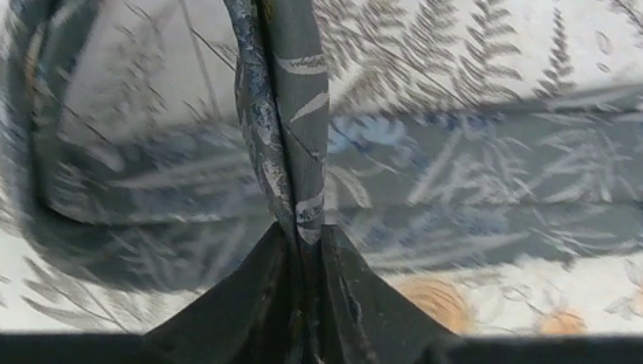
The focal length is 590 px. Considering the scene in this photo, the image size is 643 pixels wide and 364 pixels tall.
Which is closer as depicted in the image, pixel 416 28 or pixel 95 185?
pixel 95 185

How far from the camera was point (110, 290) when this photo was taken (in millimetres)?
210

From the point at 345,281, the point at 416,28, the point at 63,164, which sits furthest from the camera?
the point at 416,28

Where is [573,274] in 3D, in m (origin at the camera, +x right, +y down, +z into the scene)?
(0.099, 0.036, 0.234)

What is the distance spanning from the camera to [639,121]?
0.719 ft

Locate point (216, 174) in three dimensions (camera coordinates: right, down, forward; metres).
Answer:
(-0.036, -0.003, 0.202)

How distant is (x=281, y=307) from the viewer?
4.36 inches

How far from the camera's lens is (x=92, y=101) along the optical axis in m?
0.20

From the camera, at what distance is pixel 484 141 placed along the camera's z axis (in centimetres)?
22.2

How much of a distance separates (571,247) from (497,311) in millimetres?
37

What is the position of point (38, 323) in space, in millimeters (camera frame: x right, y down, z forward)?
(-100, 50, 208)

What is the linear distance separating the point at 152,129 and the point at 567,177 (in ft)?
0.50

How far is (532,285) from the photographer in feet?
0.76

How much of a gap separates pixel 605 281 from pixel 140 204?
0.590 ft

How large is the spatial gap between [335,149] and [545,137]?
0.259ft

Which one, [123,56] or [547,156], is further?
[547,156]

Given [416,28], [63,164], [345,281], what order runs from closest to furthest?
[345,281] → [63,164] → [416,28]

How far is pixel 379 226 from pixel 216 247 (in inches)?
2.36

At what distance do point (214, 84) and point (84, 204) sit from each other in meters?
0.06

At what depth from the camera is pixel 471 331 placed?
0.23 metres

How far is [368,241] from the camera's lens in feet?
0.72

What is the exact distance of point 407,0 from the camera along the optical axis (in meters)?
0.21

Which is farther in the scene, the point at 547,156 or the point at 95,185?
the point at 547,156
